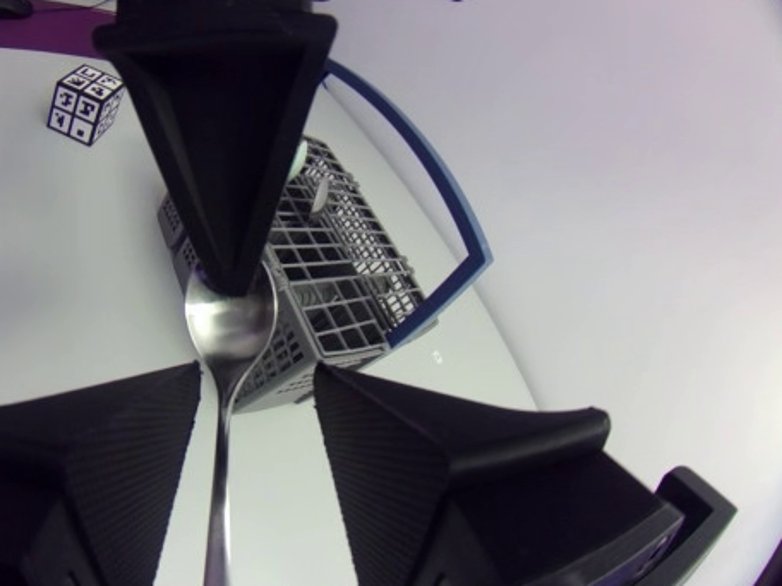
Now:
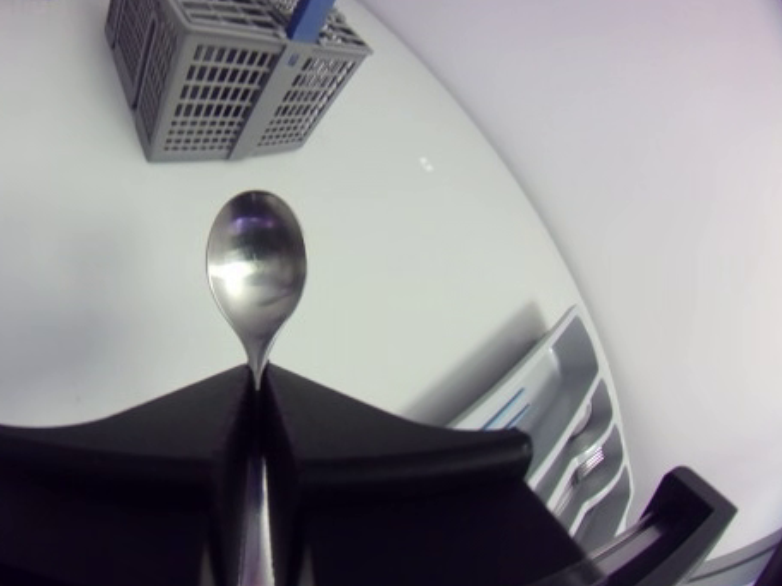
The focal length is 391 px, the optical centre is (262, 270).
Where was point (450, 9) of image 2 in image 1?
[464, 168]
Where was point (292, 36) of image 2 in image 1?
[393, 347]
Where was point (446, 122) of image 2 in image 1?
hidden
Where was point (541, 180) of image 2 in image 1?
[525, 341]
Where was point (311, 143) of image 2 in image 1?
hidden
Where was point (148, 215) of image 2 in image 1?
[236, 471]
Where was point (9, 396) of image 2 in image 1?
out of view
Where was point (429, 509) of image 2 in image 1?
on the gripper
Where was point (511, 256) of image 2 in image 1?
hidden
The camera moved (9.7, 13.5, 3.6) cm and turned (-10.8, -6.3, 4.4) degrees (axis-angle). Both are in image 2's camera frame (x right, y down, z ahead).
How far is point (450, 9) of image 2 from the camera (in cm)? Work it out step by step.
Match in image 1: (464, 168)
Lens distortion: too large to triangulate
Estimated depth ≈ 54.7 cm
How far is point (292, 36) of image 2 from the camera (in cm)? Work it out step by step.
Match in image 1: (393, 347)
Lens distortion: too large to triangulate
Estimated depth ≈ 20.1 cm
